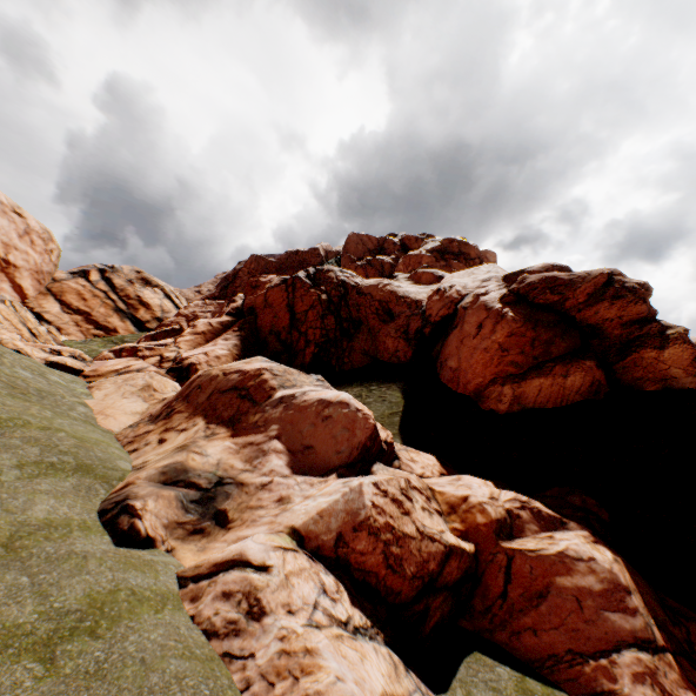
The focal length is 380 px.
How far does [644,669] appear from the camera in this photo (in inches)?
430

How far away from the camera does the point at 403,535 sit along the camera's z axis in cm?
1147

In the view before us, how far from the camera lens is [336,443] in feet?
46.6

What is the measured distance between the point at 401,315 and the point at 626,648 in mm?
28110

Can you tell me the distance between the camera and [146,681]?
621cm

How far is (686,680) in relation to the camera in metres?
11.2

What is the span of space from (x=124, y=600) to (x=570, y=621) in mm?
13042

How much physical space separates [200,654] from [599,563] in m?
13.1

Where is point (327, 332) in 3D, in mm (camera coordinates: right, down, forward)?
(-1967, -1503, 36037)

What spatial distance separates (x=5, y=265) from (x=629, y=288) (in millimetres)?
58463

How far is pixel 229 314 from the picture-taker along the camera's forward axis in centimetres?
4246

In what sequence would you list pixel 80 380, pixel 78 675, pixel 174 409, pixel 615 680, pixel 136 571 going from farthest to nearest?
pixel 80 380 > pixel 174 409 > pixel 615 680 > pixel 136 571 > pixel 78 675

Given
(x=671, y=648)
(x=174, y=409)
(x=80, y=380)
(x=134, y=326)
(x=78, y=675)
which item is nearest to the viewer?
(x=78, y=675)

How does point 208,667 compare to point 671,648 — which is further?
point 671,648

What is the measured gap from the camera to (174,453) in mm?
13767

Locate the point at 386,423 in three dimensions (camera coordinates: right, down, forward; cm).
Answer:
(258, 513, 2535)

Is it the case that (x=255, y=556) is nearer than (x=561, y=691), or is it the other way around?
(x=255, y=556)

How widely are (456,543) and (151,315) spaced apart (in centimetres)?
5184

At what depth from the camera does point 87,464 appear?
12425 mm

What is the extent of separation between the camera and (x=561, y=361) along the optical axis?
2318 cm

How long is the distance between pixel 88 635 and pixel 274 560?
3934 millimetres

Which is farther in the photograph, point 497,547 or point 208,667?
point 497,547

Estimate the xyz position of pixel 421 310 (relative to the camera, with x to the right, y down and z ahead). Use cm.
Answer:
(681, -341, 3496)
